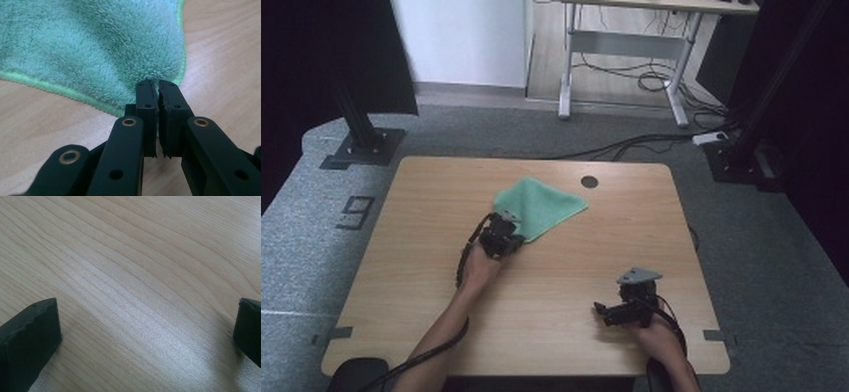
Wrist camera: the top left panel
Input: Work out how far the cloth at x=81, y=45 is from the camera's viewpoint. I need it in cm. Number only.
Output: 11.0
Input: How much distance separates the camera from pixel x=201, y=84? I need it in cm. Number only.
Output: 11.9
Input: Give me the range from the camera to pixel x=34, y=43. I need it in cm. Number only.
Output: 11.4
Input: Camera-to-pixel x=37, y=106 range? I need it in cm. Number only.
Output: 11.7
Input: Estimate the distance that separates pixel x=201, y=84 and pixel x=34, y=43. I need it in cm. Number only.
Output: 11.2
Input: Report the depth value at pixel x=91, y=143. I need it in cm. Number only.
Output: 10.7
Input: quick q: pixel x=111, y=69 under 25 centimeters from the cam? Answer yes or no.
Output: Yes
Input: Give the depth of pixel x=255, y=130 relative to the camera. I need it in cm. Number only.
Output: 10.6
